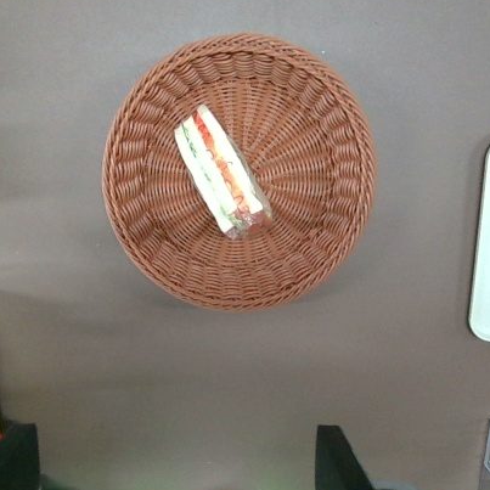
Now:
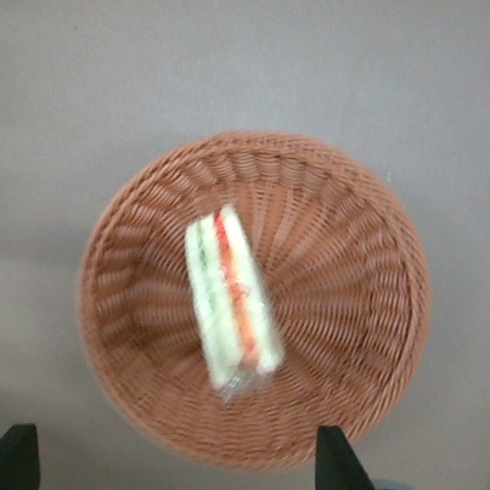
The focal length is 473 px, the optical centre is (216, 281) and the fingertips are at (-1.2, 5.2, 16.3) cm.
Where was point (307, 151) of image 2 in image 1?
[250, 42]
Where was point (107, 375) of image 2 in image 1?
[142, 263]
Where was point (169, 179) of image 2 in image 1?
[151, 94]
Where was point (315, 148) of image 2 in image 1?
[256, 38]
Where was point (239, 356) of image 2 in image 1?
[234, 205]
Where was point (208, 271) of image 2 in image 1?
[199, 156]
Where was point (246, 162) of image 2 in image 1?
[206, 65]
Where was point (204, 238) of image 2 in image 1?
[190, 134]
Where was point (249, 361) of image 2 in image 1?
[243, 207]
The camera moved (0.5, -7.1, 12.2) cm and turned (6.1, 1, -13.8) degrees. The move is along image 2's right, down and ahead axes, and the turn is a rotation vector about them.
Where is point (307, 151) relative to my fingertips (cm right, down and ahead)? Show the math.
In image 1: (250, 42)
Lens distortion: small
Without the rotation = (250, 42) rotated by (-6.1, -1, 13.8) degrees = (288, 115)
Parallax in y = 115 - 151 = -36 px
Pixels from centre = 115 - 281 = -166 px
Depth = (focal length · move down - pixels from centre · move ahead) / parallax = (473 · (-7.1) - (-166) · 12.2) / (-36) = (-3358.3 - (-2025.2)) / (-36) = -1333.1 / (-36) = 37.0 cm
Right of the camera = (x - centre x) · depth / focal length = (307 - 216) · 37.0 / 473 = 7.1 cm
Down from the camera = (y - centre y) · depth / focal length = (151 - 281) · 37.0 / 473 = -10.2 cm
Offset = (right, down, depth) - fingertips = (7.1, -10.2, 37.0) - (-1.2, 5.2, 16.3) = (8.3, -15.4, 20.7) cm
Between the fingers? no
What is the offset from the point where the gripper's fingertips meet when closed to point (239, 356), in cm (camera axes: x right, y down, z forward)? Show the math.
In image 1: (234, 205)
Lens distortion: small
Without the rotation = (234, 205) rotated by (-6.1, -1, 13.8) degrees = (237, 261)
Parallax in y = 261 - 356 = -95 px
Pixels from centre = 261 - 281 = -20 px
Depth = (focal length · move down - pixels from centre · move ahead) / parallax = (473 · (-7.1) - (-20) · 12.2) / (-95) = (-3358.3 - (-244)) / (-95) = -3114.3 / (-95) = 32.8 cm
Right of the camera = (x - centre x) · depth / focal length = (239 - 216) · 32.8 / 473 = 1.6 cm
Down from the camera = (y - centre y) · depth / focal length = (356 - 281) · 32.8 / 473 = 5.2 cm
Offset = (right, down, depth) - fingertips = (1.6, 5.2, 32.8) - (-1.2, 5.2, 16.3) = (2.8, 0.0, 16.5) cm
Between the fingers? no
